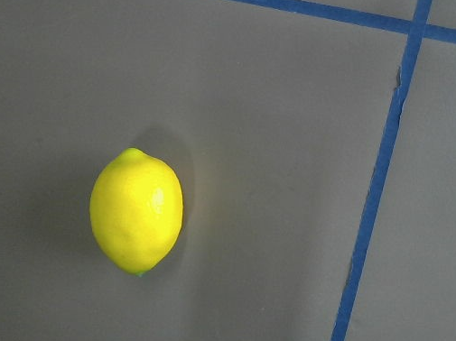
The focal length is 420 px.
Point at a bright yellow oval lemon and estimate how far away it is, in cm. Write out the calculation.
Pixel: (136, 204)
Edge pixels: (100, 246), (174, 172)
Size in the image = √((174 - 100)² + (246 - 172)²) = 105 px
True size ≈ 7.2 cm
Depth = focal length × true size / size in the image = 420 × 7.2 / 105 = 28.8 cm
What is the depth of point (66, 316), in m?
0.364
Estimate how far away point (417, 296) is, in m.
0.313
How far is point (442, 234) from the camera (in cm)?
30.8
